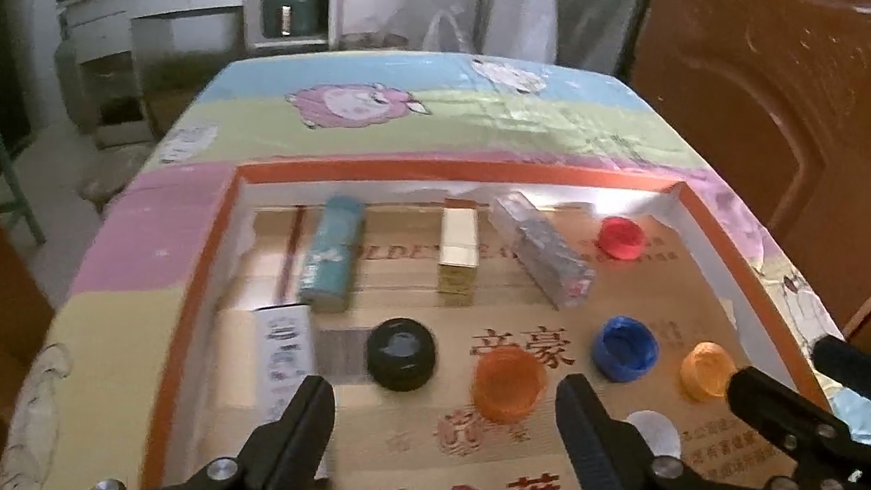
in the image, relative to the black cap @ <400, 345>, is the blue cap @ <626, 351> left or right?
Right.

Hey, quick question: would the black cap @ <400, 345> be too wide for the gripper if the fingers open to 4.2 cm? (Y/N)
N.

